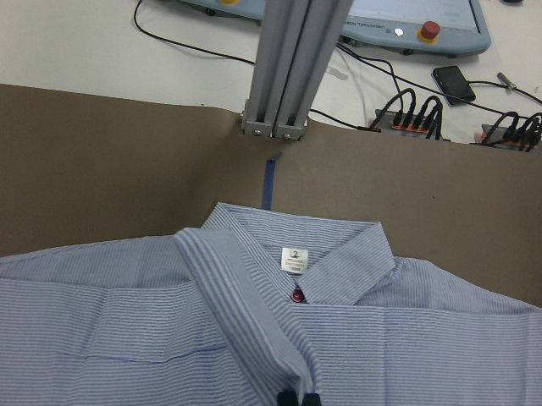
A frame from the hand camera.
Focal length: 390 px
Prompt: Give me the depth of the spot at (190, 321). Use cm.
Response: 34.1

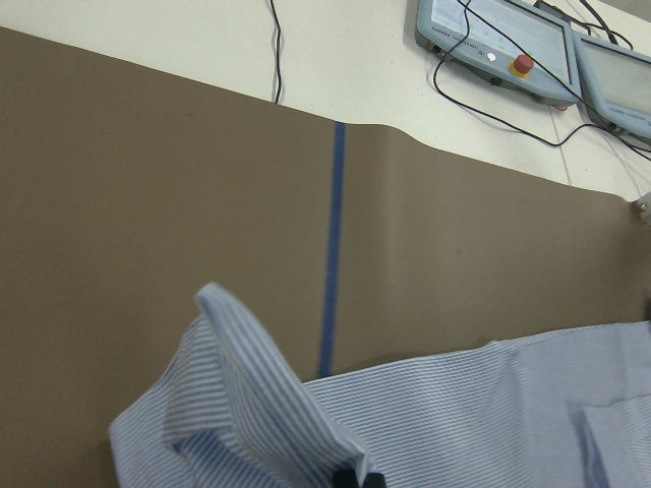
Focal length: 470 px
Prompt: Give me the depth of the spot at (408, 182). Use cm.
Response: 44.7

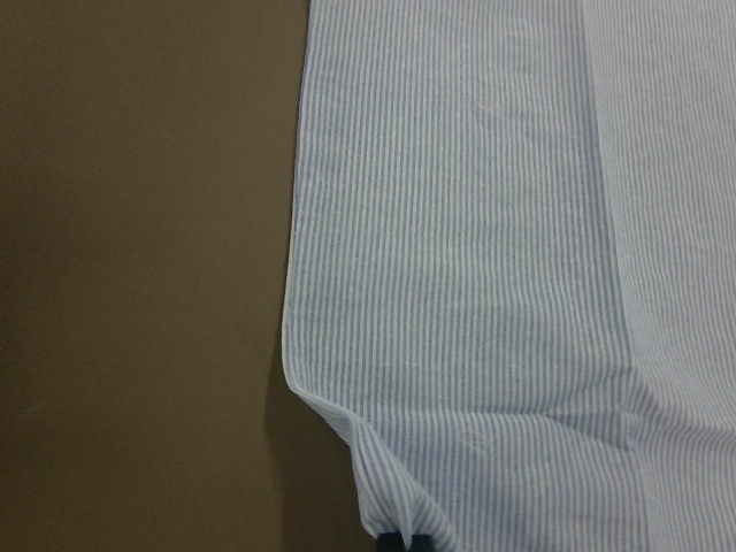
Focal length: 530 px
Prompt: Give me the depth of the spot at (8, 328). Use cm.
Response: 18.1

